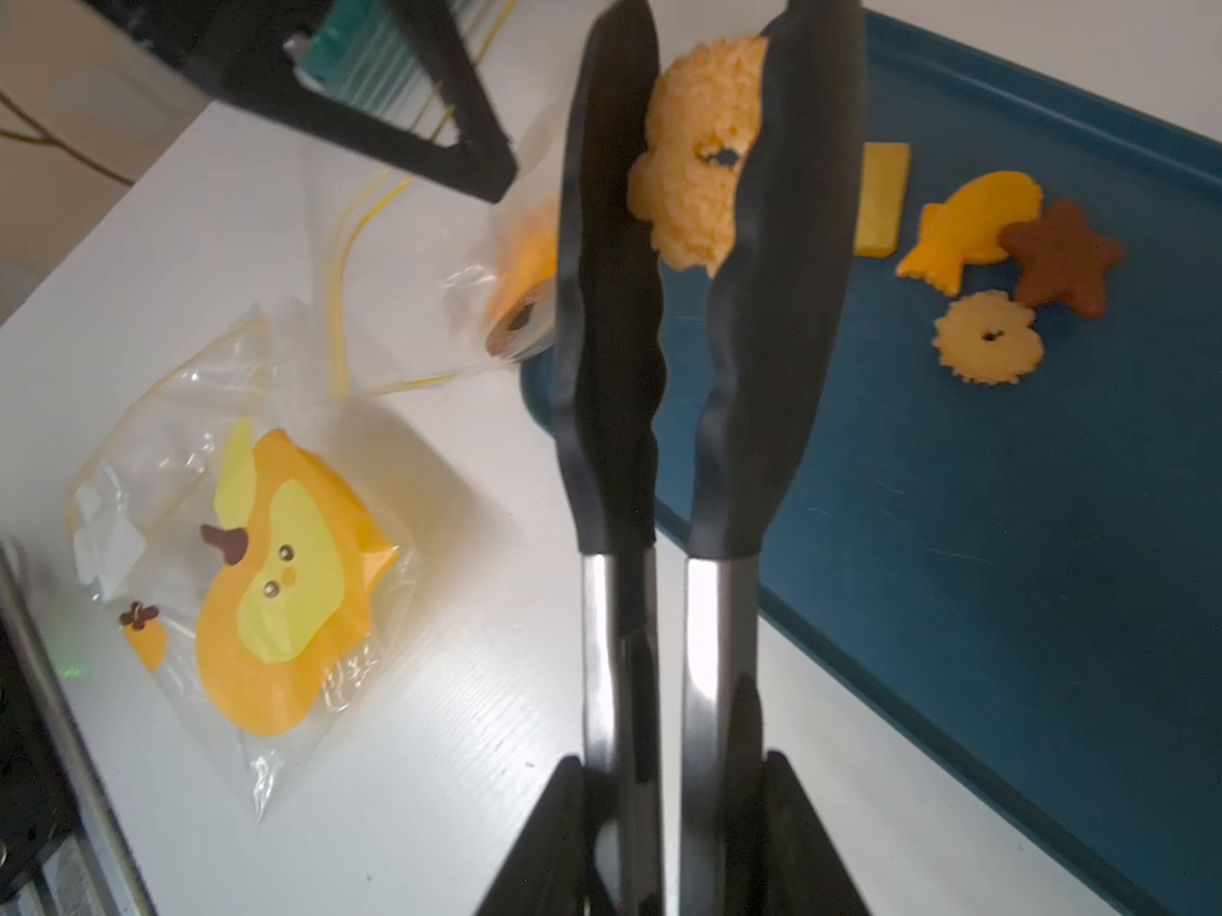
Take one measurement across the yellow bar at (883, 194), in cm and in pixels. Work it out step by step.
Physical size ≈ 5.6 cm
Edge pixels: (877, 258), (888, 143)
Size in the image = sqrt((888 - 877)^2 + (258 - 143)^2) = 116 px
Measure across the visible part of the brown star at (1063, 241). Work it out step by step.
Physical size ≈ 4.8 cm
Edge pixels: (1041, 306), (1077, 203)
Size in the image = sqrt((1077 - 1041)^2 + (306 - 203)^2) = 109 px
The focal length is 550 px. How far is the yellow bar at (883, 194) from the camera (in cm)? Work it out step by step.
Depth = focal length * physical size / size in the image = 550 * 5.6 / 116 = 26.6 cm
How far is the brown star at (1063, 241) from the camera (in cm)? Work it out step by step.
Depth = focal length * physical size / size in the image = 550 * 4.8 / 109 = 24.2 cm
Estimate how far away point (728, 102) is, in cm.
7.9
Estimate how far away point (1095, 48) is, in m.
0.271
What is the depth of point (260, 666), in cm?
26.2
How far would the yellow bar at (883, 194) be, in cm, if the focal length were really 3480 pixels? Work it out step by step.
Depth = focal length * physical size / size in the image = 3480 * 5.6 / 116 = 168.0 cm
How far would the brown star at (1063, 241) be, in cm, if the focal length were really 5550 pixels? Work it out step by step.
Depth = focal length * physical size / size in the image = 5550 * 4.8 / 109 = 244.4 cm
